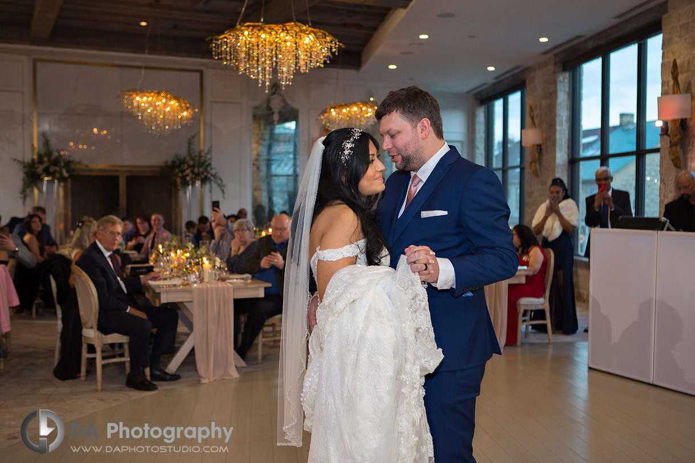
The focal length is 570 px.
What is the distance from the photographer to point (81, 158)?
456 inches

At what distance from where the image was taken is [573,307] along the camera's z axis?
23.5 feet

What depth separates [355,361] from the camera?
2133 mm

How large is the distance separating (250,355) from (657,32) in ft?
22.6

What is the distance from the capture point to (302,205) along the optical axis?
266cm

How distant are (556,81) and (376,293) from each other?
30.2 feet

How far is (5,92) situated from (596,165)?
1095 cm

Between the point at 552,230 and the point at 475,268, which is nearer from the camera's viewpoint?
the point at 475,268

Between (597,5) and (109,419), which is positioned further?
(597,5)

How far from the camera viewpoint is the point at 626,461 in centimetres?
349

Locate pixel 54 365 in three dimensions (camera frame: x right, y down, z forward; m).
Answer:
(-2.93, 1.34, 5.72)

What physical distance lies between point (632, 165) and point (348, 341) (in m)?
7.88

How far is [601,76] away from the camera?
9.28 metres

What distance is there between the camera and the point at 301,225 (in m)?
2.64

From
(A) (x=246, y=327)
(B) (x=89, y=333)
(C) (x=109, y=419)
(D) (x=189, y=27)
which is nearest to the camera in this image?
(C) (x=109, y=419)

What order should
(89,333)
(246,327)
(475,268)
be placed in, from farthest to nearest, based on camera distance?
(246,327) > (89,333) > (475,268)

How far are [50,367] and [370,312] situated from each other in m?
4.81

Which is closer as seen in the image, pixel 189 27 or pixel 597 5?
pixel 597 5

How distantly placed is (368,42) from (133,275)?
7556 millimetres

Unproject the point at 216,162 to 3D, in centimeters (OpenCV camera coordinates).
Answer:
(-281, -148, 1233)

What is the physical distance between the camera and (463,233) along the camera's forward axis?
223 centimetres

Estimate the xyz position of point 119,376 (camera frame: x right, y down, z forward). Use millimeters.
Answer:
(-2165, 1373, 5434)

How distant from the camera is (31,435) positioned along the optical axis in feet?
12.9
